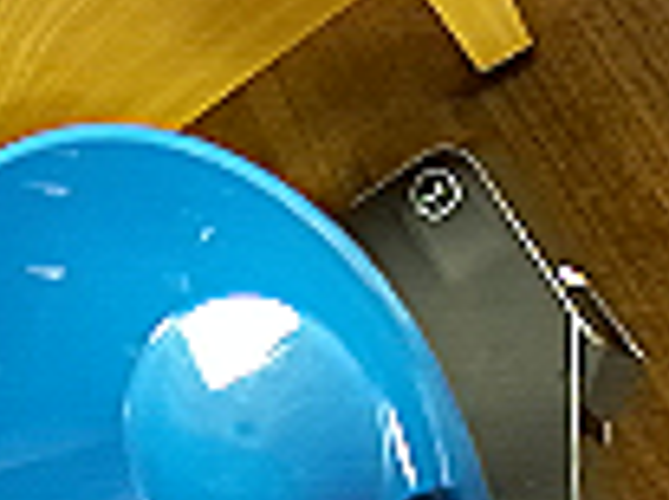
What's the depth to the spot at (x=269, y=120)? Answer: about 1.107 meters
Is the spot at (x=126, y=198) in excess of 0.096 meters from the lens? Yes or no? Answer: yes
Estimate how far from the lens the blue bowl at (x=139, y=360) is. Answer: about 0.205 meters
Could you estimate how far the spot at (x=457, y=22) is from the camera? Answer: about 0.689 meters
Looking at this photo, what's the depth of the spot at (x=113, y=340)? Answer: about 0.198 meters
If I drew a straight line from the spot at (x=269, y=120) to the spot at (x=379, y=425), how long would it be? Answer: about 0.995 meters
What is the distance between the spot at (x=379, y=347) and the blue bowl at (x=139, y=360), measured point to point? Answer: about 0.102 meters
